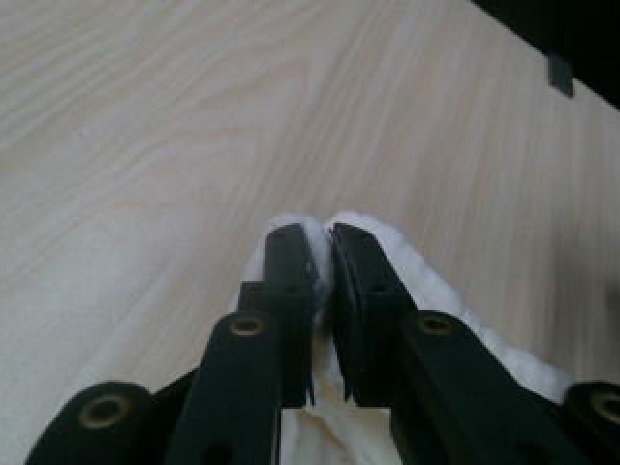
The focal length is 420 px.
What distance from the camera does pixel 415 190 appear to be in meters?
0.197

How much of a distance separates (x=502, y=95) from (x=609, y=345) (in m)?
0.160

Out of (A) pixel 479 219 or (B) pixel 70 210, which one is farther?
(A) pixel 479 219

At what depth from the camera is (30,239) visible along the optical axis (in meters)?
0.112

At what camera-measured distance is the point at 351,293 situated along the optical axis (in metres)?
0.081

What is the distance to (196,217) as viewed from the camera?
14.0 centimetres

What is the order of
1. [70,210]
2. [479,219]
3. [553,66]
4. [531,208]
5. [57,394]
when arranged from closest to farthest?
[57,394] → [70,210] → [479,219] → [531,208] → [553,66]

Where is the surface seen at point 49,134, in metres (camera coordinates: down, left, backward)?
(-0.032, 0.085, -0.129)

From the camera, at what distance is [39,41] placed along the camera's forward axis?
0.144 meters

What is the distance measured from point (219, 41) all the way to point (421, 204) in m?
0.117

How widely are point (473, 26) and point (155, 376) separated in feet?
1.061

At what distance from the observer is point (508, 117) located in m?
0.269

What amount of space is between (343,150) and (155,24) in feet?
0.321

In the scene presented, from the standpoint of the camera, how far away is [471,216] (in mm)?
206

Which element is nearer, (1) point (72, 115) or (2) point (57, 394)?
(2) point (57, 394)

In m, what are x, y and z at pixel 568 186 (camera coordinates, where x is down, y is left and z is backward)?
(-0.027, -0.152, -0.259)

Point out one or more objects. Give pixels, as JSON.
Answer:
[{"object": "cloth", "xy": [417, 268]}]

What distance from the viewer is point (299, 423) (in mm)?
92
